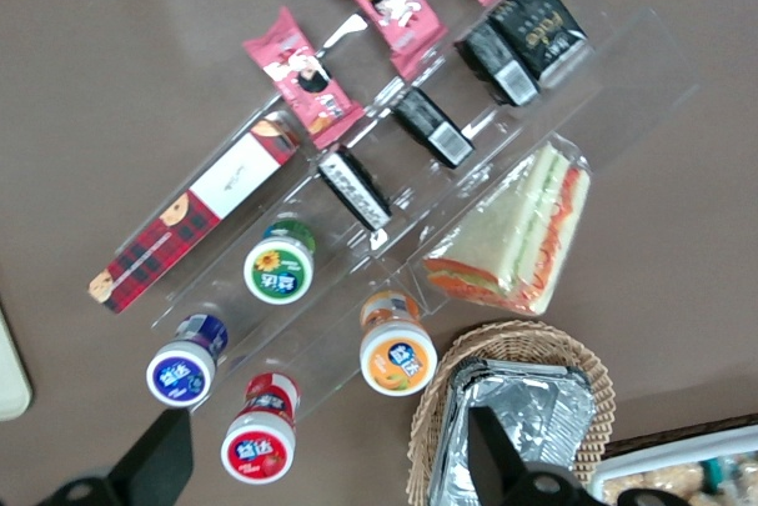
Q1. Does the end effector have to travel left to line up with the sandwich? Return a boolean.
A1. false

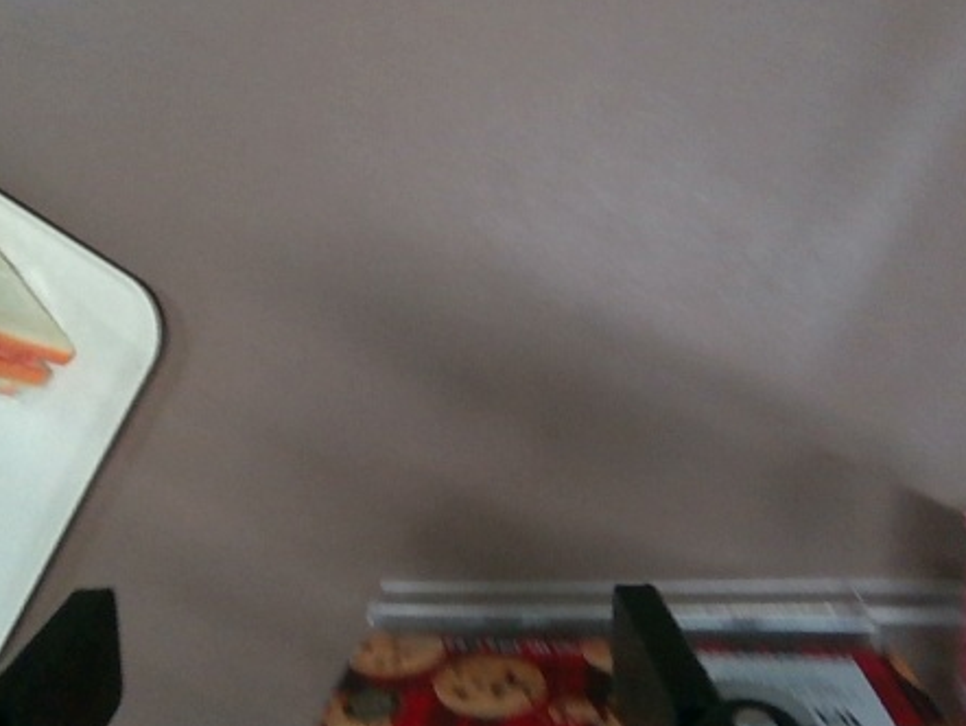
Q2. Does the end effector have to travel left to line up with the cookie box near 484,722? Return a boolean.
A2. false

